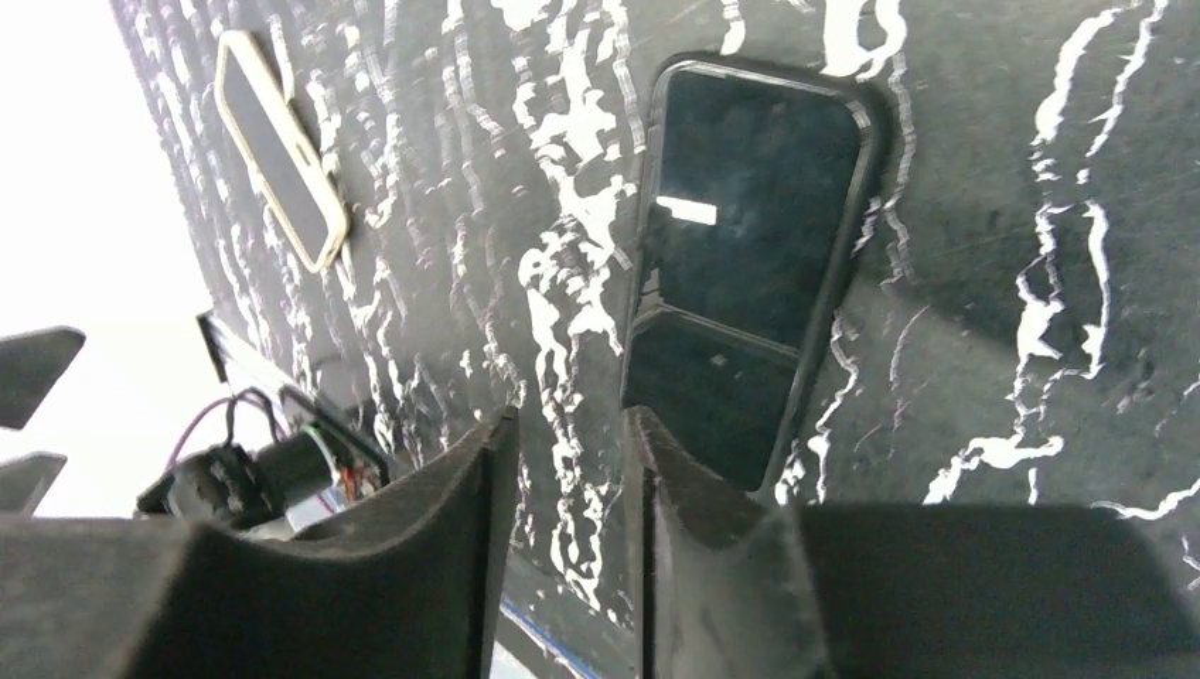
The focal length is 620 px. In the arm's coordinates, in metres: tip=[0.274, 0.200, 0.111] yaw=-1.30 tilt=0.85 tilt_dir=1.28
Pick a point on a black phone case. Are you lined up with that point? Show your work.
Black phone case: pixel (861, 98)
Spot straight below the gripper: (753, 314)
Error right in the image ≈ 0.023 m
Error up in the image ≈ 0.069 m
Image right, in the arm's axes = (cos(yaw), sin(yaw)) = (cos(-1.30), sin(-1.30)) = (0.267, -0.964)
Image up, in the arm's axes = (-sin(yaw), cos(yaw)) = (0.964, 0.267)
Move = error right × image right + error up × image up = 0.023 × (0.267, -0.964) + 0.069 × (0.964, 0.267) = (0.073, -0.004) m
New position = tip + move = (0.274, 0.200) + (0.073, -0.004) = (0.347, 0.196) m
Length of the move = √(0.073² + (-0.004)²) = 0.073 m
Lined up (within 0.02 m)? 0.073 ≥ 0.02, so no
